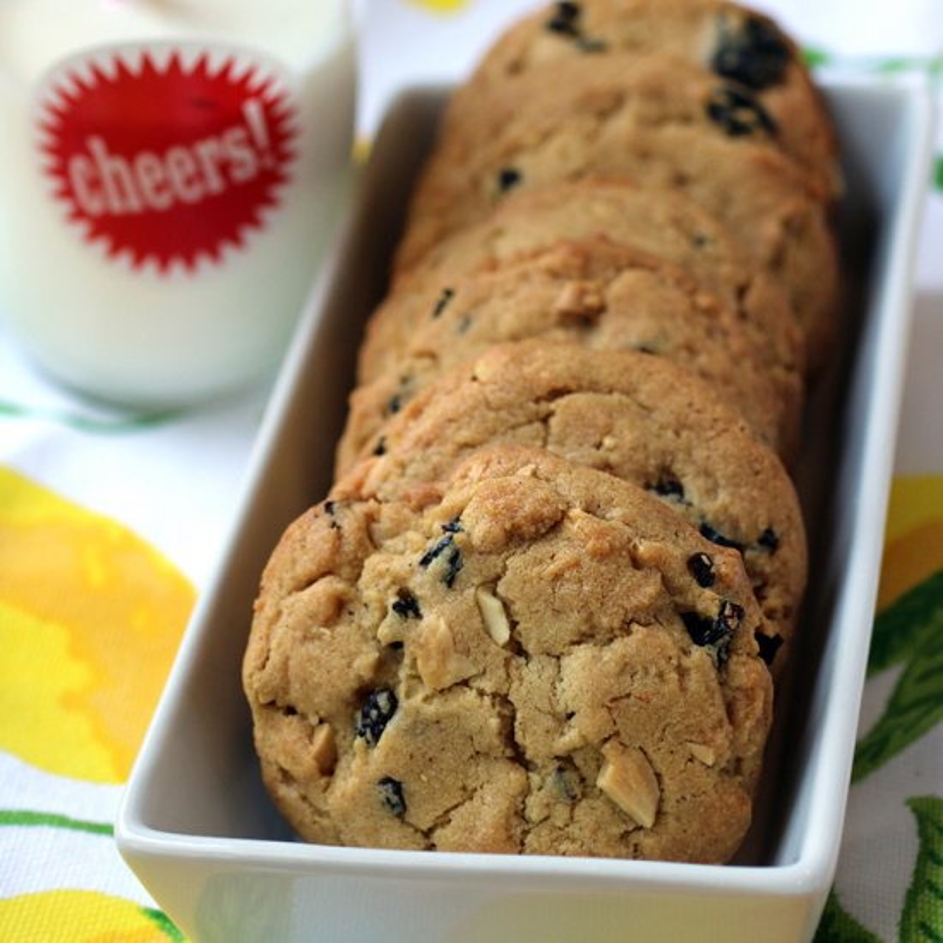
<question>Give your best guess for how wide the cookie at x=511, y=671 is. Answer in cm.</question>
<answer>7.4 centimetres.</answer>
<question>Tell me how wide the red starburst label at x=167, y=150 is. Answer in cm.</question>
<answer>4.6 centimetres.</answer>
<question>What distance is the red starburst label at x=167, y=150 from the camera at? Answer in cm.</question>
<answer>40.7 centimetres.</answer>
